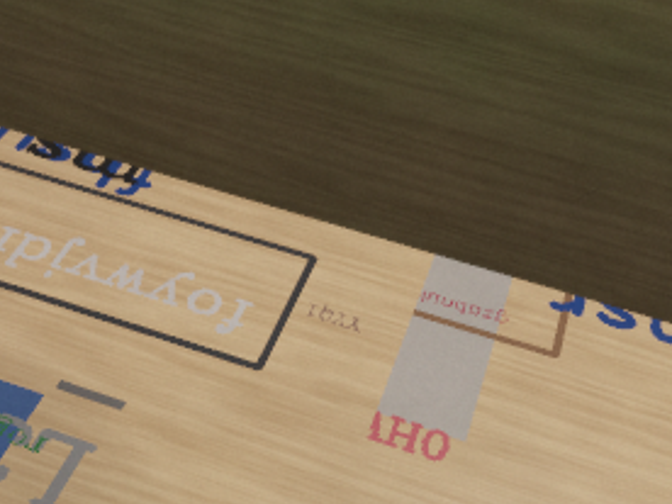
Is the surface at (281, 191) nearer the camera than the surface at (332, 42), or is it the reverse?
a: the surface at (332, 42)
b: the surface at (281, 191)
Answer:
a
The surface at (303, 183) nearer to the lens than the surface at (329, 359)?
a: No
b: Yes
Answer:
a
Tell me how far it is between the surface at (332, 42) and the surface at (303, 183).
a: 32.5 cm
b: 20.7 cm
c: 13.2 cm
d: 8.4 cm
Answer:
c
